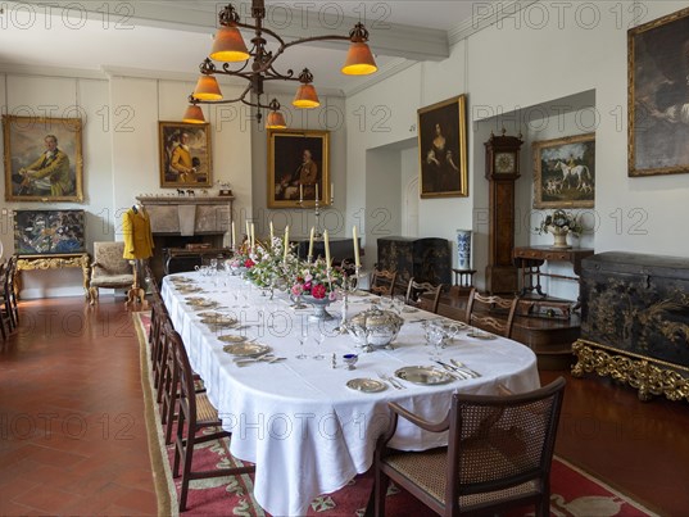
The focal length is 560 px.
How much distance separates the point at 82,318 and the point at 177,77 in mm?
4457

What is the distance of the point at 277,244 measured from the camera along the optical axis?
4634 mm

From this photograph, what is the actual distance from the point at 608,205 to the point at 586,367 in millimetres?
1534

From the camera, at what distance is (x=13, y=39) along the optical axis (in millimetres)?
7770

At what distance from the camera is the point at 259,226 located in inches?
424

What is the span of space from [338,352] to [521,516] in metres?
1.16

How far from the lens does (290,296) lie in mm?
4322

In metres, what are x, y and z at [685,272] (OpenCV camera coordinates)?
(2.38, 0.10, 3.91)

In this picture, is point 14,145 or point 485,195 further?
point 14,145

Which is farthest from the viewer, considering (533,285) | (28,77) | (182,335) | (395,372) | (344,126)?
(344,126)

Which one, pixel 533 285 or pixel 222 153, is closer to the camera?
pixel 533 285

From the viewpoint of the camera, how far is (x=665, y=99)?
4.56m

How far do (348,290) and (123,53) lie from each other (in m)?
6.79

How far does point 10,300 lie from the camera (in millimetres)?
7657

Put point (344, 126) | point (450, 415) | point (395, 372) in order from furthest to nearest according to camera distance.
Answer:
1. point (344, 126)
2. point (395, 372)
3. point (450, 415)

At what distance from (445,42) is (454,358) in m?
5.91

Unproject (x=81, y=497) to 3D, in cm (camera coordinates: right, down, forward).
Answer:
(-135, 122, 285)

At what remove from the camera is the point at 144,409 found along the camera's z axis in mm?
4159

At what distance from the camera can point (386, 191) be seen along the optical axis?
1049 centimetres

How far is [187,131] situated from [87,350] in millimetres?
5044

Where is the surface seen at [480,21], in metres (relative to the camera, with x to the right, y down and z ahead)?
(1.65, -2.88, 6.78)

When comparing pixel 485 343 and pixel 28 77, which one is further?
pixel 28 77

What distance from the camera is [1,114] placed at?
29.9 feet
